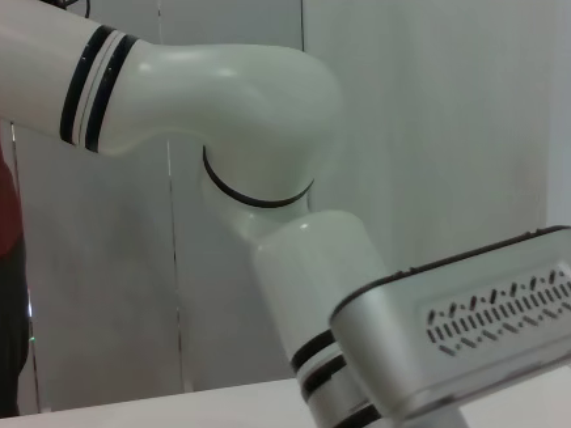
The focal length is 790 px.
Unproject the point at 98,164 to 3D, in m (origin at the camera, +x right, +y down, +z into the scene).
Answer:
(-0.408, -0.110, 1.769)

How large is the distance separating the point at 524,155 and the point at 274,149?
0.75 m

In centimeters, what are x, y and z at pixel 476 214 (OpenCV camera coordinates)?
(29.7, 0.0, 122.3)

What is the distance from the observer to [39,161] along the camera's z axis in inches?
68.35

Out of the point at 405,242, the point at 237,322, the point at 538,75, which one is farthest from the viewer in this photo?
the point at 237,322

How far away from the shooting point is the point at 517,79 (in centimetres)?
108.6

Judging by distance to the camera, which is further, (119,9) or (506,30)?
(119,9)

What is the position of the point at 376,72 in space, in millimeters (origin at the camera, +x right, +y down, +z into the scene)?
(175, -273, 1511)

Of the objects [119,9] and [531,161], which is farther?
[119,9]

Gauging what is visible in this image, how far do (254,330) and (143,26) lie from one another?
75.8 cm

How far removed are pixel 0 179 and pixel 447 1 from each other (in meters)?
0.80

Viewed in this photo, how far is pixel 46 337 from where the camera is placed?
182.0cm

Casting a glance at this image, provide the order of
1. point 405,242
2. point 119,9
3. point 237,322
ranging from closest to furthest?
1. point 405,242
2. point 119,9
3. point 237,322

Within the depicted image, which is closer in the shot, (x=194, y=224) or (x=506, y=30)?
(x=506, y=30)

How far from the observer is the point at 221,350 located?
192.8 cm

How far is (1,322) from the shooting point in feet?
4.63

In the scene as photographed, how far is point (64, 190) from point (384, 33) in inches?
30.73

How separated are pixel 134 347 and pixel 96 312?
12.2 centimetres

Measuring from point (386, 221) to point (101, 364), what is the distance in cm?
76.9

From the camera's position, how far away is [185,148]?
5.955ft

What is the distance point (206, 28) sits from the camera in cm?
175.7

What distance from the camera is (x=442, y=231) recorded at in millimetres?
1333

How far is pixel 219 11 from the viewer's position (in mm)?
1756
